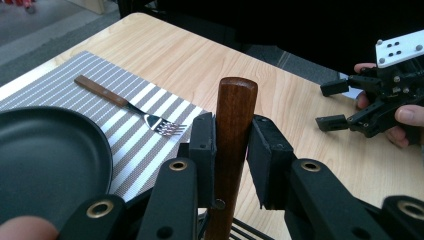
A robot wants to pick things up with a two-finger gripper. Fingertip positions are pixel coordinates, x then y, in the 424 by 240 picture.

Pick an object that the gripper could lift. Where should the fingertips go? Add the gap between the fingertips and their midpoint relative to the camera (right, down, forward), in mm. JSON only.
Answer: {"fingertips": [[100, 104], [118, 90]], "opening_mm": 36, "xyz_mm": [-158, -35, 333]}

